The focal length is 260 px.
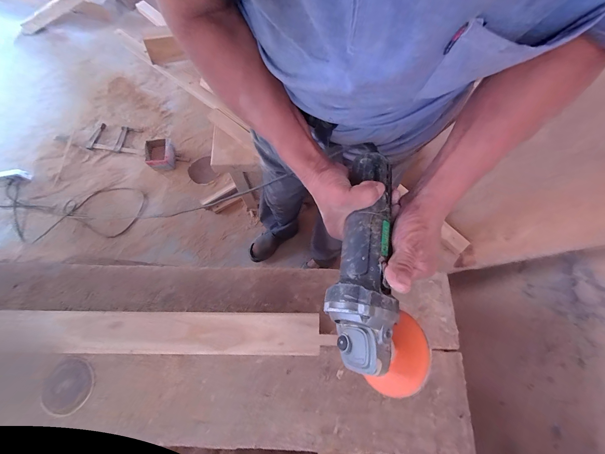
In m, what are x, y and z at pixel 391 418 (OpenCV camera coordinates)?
(0.161, 0.347, 0.466)

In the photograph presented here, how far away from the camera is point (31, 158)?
1433mm

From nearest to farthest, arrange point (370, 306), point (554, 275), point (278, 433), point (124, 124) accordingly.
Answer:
point (370, 306) → point (278, 433) → point (554, 275) → point (124, 124)

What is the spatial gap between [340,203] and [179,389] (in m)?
0.466

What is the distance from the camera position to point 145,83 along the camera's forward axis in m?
1.639

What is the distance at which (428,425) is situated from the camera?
46.3 cm

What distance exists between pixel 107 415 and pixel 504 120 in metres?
0.750

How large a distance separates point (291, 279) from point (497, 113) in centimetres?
42.8

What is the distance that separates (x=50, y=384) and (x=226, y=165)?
2.247 feet

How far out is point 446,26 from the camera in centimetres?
17.2

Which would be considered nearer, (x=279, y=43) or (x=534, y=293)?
(x=279, y=43)

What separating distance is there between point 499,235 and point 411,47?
641 mm

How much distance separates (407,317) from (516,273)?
0.696m

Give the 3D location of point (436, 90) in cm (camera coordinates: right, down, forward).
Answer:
(12.6, -12.9, 24.3)

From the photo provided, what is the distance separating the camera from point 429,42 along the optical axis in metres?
0.185

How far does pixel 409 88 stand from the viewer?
0.783ft

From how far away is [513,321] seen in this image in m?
0.795

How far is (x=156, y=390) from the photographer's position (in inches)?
18.80

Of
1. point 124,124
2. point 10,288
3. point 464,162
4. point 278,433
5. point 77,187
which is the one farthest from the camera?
point 124,124

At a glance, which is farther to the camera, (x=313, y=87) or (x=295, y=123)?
(x=295, y=123)

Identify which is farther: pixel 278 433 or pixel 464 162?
pixel 278 433

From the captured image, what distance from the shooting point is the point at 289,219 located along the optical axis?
1.086m

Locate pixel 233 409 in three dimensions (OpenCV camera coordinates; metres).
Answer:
(-0.126, 0.331, 0.467)
